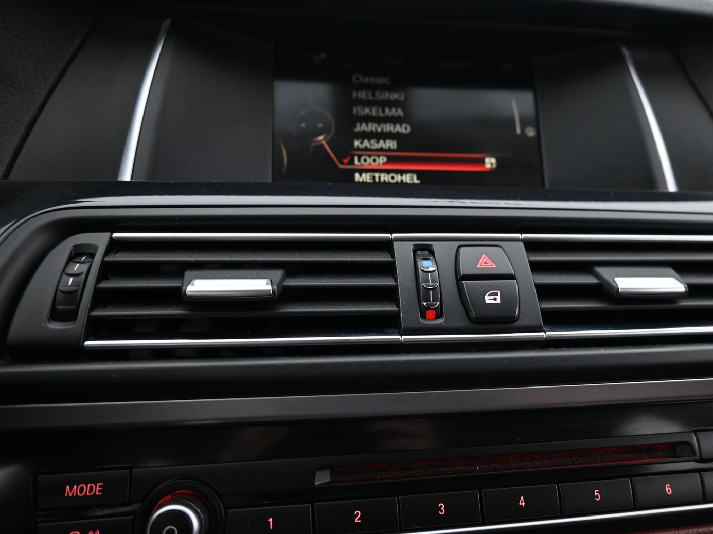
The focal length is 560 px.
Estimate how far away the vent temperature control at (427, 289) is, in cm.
20.4
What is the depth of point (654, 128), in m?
0.32
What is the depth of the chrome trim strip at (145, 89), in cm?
27.8
